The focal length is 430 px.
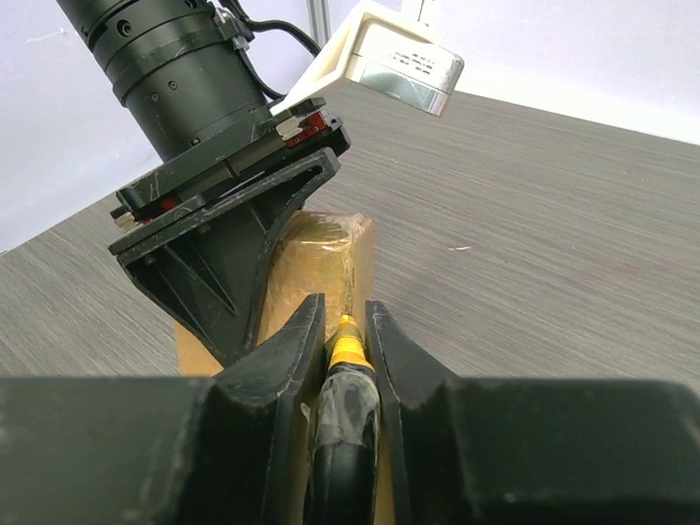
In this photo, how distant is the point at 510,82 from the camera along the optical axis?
0.666m

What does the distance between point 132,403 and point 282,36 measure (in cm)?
84.5

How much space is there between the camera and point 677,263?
0.403 m

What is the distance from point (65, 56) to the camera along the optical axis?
518mm

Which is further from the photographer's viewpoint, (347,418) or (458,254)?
(458,254)

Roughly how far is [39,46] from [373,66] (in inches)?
20.90

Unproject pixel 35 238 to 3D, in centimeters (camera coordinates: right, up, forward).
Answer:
(-37.5, 2.7, 50.3)

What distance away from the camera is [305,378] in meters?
0.083

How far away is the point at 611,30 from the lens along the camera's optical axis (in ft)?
1.799

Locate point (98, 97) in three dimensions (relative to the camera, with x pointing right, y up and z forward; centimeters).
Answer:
(-33.7, 21.9, 56.5)

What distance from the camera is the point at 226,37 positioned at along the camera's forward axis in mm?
184

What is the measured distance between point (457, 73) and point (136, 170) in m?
0.605

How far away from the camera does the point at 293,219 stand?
0.722ft

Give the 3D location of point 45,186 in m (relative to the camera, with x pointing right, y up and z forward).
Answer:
(-0.403, 0.099, 0.558)

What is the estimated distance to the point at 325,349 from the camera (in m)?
0.122

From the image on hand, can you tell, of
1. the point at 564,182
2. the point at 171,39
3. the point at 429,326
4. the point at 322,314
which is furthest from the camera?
the point at 564,182

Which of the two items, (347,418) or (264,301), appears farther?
(264,301)

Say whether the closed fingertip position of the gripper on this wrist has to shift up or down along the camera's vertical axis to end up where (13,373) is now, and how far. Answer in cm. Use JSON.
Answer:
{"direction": "down", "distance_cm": 8.0}

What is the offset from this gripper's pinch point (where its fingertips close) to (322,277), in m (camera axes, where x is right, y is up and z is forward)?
(-0.010, 0.011, 0.039)

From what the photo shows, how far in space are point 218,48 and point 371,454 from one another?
175 millimetres

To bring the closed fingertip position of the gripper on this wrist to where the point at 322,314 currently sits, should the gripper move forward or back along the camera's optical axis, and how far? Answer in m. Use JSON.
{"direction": "back", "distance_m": 0.021}

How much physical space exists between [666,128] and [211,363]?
25.72 inches

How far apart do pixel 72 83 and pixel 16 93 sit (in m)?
0.062

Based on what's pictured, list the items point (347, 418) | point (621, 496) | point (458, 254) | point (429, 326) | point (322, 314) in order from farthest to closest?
point (458, 254) → point (429, 326) → point (322, 314) → point (347, 418) → point (621, 496)

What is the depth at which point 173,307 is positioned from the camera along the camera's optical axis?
0.632 feet

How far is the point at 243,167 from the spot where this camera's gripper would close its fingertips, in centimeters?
7.2

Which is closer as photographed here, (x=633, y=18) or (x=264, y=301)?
(x=264, y=301)
